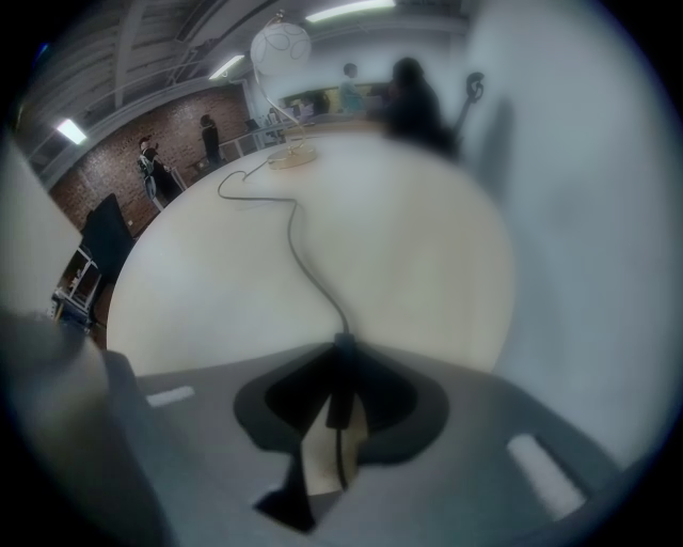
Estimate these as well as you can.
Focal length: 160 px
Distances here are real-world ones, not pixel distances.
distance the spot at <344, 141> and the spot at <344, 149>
125 millimetres
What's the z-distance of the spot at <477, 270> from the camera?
154 millimetres
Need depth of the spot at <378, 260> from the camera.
173 millimetres
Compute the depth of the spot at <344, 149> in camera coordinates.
452 millimetres
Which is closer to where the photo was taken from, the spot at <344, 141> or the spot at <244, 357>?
The spot at <244, 357>
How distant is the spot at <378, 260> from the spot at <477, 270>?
116 millimetres
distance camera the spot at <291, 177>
336 millimetres
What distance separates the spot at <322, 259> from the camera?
180 millimetres
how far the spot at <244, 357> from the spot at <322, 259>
126 millimetres
